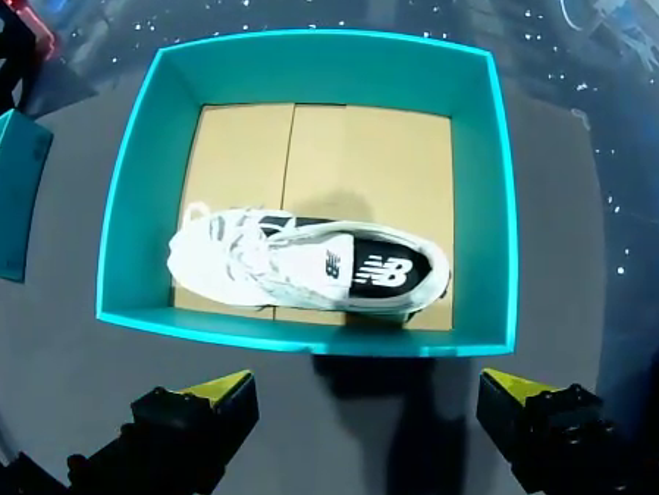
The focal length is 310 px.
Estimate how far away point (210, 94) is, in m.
0.338
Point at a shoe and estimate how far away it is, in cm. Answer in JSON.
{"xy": [317, 266], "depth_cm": 26.2}
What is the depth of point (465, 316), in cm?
32.2
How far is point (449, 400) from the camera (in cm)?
35.7
